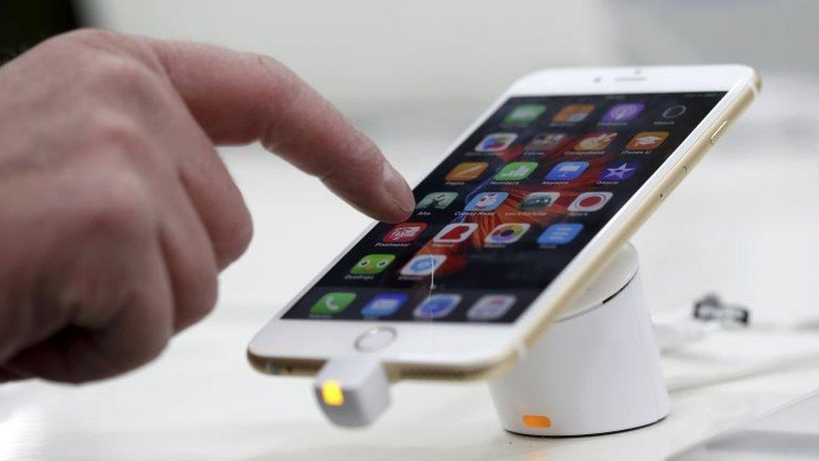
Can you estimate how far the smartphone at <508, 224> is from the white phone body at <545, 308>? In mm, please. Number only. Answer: 57
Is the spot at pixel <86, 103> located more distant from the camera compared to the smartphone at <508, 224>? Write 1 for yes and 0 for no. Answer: 0
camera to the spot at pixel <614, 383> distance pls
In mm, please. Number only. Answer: 517
